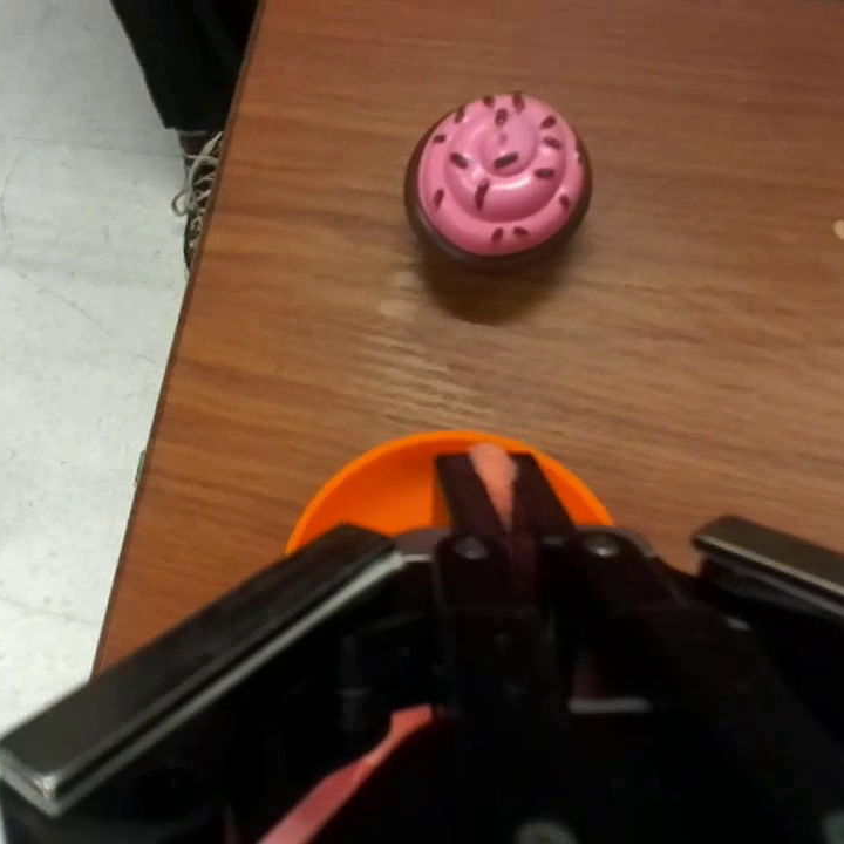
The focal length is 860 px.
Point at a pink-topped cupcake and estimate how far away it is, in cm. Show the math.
Location: (497, 171)
Edge pixels: (409, 218), (582, 147)
Size in pixels = √((582 − 409)² + (218 − 147)²) = 187 px
Physical size ≈ 4.8 cm
Depth = focal length × physical size / size in pixels = 860 × 4.8 / 187 = 22.1 cm
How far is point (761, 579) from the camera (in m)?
0.116
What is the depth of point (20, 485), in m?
1.091
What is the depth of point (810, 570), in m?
0.117
